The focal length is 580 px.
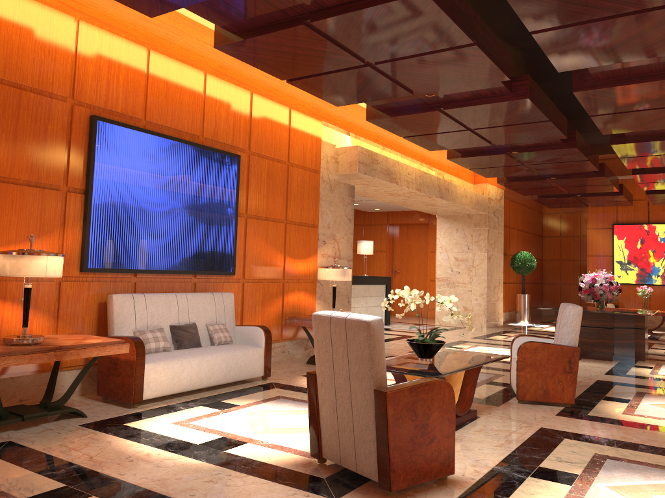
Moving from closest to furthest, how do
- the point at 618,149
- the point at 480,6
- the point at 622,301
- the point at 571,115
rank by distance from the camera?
1. the point at 480,6
2. the point at 618,149
3. the point at 571,115
4. the point at 622,301

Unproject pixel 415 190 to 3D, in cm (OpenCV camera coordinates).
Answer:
(153, -65, 1053)

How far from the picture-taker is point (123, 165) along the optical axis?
5574 mm

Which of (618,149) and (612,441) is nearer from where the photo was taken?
(612,441)

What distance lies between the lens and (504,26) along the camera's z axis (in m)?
6.78

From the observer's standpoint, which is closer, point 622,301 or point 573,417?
point 573,417

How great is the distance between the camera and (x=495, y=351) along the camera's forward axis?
31.0 ft

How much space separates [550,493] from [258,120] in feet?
17.9

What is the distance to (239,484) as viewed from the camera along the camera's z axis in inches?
127

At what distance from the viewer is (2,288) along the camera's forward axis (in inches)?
183

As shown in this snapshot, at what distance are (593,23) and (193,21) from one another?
4161 mm

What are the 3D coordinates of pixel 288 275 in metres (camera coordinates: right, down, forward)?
(-0.60, 0.67, 7.81)

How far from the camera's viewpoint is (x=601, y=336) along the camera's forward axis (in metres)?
8.79

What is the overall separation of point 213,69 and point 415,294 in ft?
12.2

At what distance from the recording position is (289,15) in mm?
4906

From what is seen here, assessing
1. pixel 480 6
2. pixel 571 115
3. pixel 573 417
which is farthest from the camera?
pixel 571 115

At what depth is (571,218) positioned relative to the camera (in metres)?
19.4

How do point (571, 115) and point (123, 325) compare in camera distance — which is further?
point (571, 115)

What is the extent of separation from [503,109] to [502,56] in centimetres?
137

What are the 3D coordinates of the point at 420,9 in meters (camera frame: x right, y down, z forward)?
(0.69, -1.70, 4.52)

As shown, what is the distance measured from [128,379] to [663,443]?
4253 millimetres

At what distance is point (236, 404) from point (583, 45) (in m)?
4.44

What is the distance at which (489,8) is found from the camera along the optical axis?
6.36m
